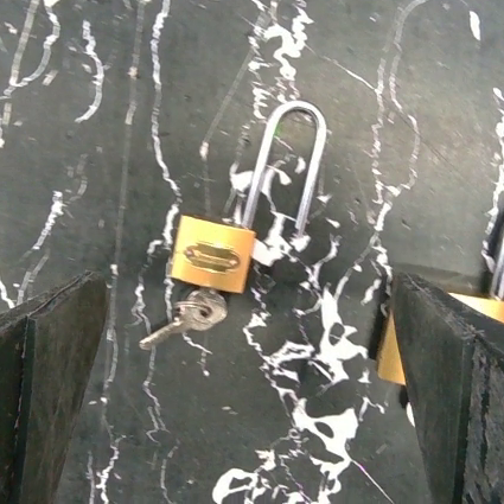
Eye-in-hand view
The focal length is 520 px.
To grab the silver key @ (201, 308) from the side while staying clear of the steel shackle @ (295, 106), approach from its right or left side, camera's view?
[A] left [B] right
A
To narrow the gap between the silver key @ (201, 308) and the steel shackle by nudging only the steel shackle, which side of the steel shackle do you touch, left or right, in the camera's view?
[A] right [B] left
A
